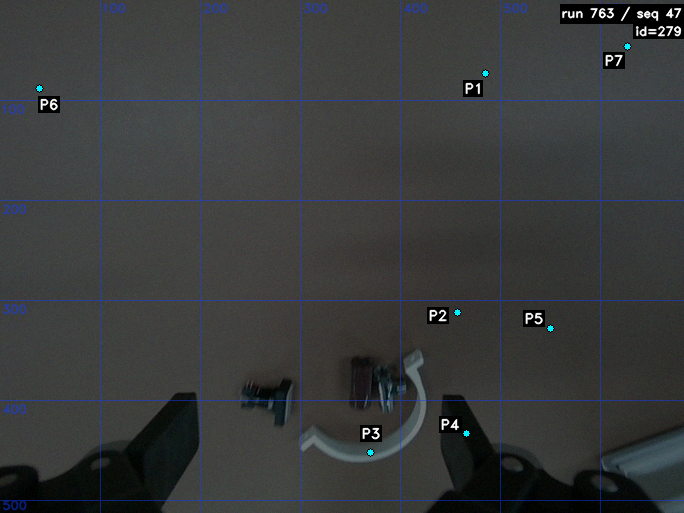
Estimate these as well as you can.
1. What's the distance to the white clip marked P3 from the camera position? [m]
0.549 m
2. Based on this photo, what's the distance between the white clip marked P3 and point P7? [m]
0.563 m
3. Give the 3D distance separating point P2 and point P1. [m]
0.274 m
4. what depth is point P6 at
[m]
0.417 m
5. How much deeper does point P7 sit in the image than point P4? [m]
0.314 m
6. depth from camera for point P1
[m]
0.436 m
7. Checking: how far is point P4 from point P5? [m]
0.466 m
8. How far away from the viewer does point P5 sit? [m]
0.528 m
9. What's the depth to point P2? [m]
0.514 m
